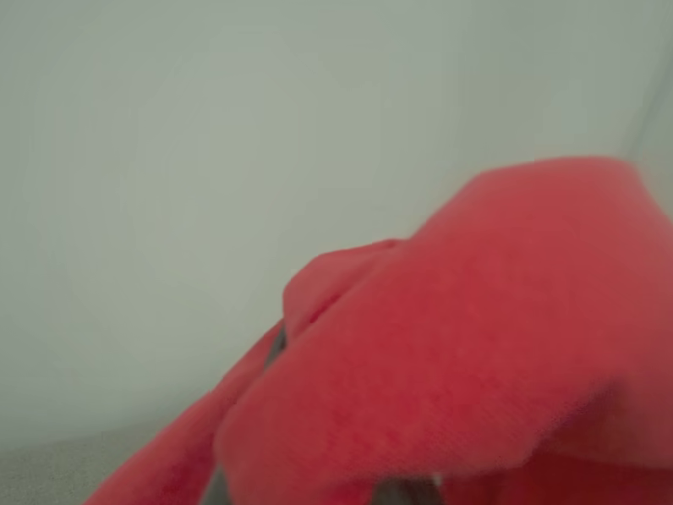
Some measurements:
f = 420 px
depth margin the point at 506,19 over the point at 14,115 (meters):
0.18
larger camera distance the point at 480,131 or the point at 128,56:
point at 480,131
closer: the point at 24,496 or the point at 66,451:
point at 24,496
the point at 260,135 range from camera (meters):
0.42
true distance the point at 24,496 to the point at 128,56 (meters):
0.35
